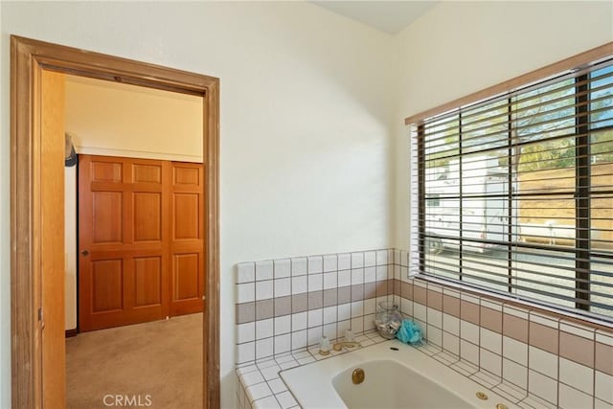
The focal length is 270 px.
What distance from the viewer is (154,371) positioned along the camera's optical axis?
2424mm

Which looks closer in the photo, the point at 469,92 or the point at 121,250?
the point at 469,92

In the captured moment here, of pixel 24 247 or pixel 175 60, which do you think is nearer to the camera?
pixel 24 247

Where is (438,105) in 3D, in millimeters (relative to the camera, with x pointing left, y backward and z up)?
(-792, -1633, 593)

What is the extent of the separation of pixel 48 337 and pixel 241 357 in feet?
3.06

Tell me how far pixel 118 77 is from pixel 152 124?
2493 millimetres

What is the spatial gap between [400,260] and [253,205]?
108 cm

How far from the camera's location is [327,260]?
5.48 feet

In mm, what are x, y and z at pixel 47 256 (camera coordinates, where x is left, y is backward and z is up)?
(1233, -1293, -246)

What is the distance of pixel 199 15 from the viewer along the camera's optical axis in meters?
1.37

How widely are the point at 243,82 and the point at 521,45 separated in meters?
1.35

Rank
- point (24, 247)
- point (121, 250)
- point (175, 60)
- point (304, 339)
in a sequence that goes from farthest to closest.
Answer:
point (121, 250)
point (304, 339)
point (175, 60)
point (24, 247)

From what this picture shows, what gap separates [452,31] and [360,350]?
193 centimetres

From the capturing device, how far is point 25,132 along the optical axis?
1.06m

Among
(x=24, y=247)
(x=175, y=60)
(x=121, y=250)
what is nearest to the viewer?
(x=24, y=247)

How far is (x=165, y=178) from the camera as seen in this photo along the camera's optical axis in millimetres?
3525

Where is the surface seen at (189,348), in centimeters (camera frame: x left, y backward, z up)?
(122, -283, -150)

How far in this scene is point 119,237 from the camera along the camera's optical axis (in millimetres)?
3299

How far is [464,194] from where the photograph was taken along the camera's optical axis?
156 centimetres

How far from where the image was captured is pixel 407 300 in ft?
5.95

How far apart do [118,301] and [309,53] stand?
3.50 m

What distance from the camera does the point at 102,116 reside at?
10.4 feet

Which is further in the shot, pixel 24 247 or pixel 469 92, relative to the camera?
pixel 469 92
